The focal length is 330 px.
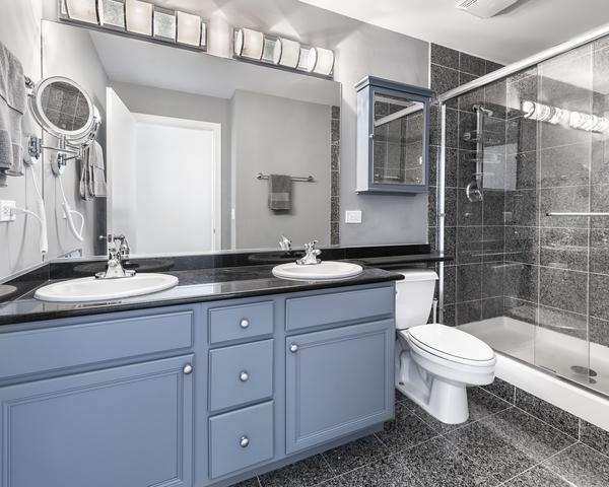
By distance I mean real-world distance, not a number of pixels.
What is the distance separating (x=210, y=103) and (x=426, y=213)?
1701 millimetres

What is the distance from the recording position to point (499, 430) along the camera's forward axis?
1710mm

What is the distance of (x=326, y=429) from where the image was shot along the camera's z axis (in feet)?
4.78

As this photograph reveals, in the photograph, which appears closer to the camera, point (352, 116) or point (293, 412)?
point (293, 412)

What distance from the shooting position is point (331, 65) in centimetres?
210

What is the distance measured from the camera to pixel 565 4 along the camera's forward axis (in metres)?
1.98

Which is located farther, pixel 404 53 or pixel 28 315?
pixel 404 53

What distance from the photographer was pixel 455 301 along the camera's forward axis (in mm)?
2559

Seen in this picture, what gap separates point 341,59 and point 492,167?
56.3 inches

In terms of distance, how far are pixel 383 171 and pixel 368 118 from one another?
1.18 ft

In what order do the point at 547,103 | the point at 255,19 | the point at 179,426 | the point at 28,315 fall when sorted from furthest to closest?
the point at 547,103
the point at 255,19
the point at 179,426
the point at 28,315

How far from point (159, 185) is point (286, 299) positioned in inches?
36.3

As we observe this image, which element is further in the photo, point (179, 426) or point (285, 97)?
point (285, 97)

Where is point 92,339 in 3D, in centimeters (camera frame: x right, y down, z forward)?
(-67, 30, 103)

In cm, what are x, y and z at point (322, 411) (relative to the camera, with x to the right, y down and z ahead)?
(8, 74, 144)

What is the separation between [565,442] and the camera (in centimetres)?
160

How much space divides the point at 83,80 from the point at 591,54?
9.39 feet

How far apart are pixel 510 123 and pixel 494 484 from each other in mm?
2343

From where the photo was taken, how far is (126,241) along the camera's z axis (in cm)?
161

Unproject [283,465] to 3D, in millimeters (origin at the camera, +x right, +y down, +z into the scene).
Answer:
(-92, 979, 1441)

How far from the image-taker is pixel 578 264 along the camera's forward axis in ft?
7.50

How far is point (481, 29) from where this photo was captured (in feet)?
7.47

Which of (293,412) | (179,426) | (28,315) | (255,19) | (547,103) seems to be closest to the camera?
(28,315)
